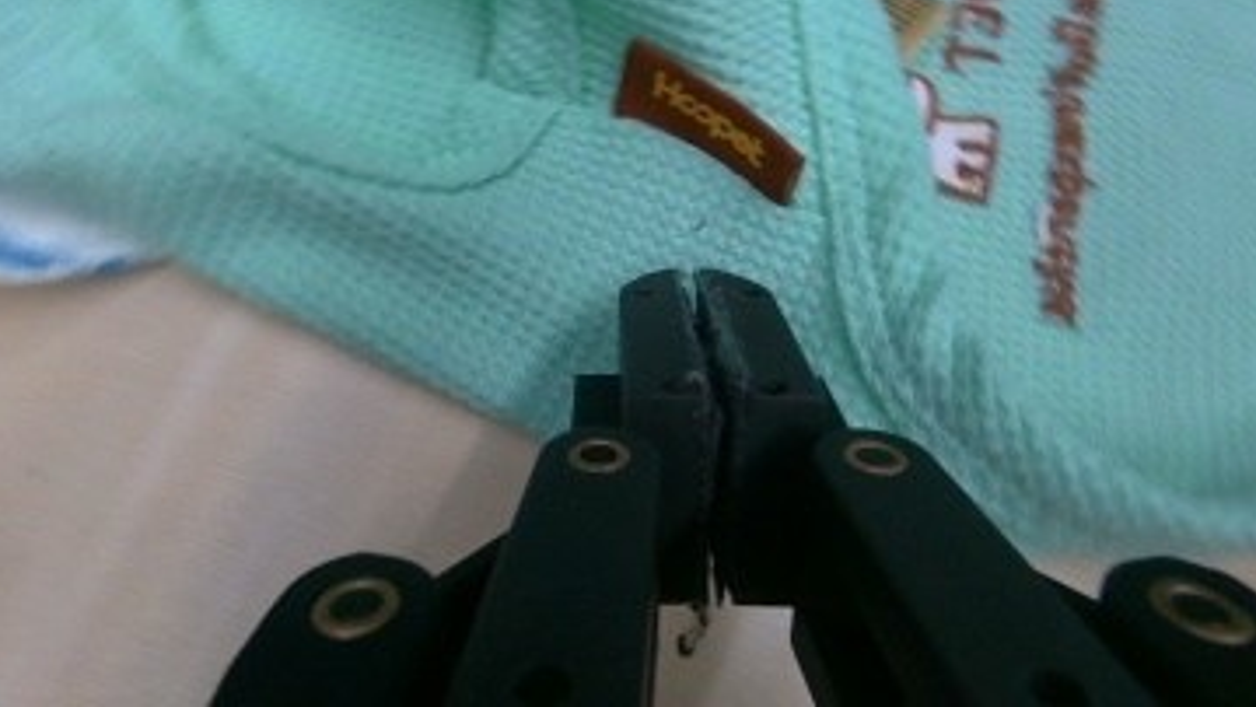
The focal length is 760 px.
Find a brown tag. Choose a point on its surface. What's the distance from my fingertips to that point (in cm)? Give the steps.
Where the fingertips would meet: at (687, 337), depth ≈ 11.4 cm
Brown tag: at (669, 99), depth ≈ 10.3 cm
Forward = object depth − fingertip depth = 10.3 − 11.4 = -1.1 cm
Right of the fingertips ≈ -0.3 cm
Down from the fingertips ≈ -3.3 cm
Distance = √(forward² + right² + down²) = √((-1.1)² + (-0.3)² + (-3.3)²) = 3.5 cm
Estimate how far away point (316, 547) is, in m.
0.11
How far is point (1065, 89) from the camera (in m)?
0.12
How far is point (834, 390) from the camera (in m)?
0.10
